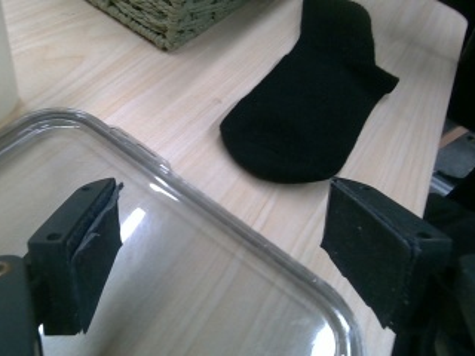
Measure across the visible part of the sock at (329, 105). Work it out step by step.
True size ≈ 7.7 cm
Endpoints: (274, 68), (362, 127)
Apparent size = √((362 − 274)² + (127 − 68)²) = 106 px
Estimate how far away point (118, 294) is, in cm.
13.7
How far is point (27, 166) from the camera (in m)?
0.159
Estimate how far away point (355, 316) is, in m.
0.157
